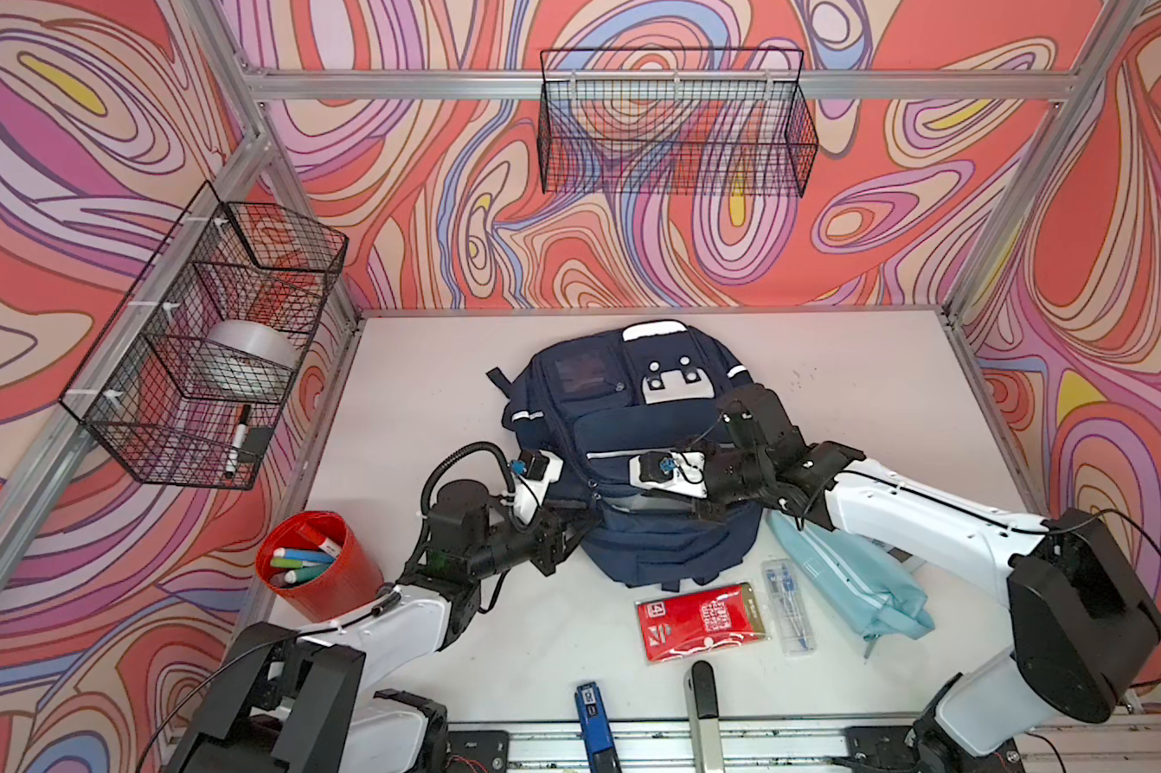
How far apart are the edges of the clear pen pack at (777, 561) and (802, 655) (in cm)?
12.4
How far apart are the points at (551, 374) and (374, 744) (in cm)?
57.7
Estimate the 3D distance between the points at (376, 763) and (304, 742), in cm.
18.0
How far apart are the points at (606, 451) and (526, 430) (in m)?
0.18
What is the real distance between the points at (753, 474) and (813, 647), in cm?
29.8
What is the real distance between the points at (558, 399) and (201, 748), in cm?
62.3
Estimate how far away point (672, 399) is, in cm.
98.8
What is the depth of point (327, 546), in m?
0.82
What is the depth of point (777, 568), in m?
0.90
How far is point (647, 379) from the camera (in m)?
1.01
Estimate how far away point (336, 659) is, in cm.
45.0
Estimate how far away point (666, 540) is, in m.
0.85
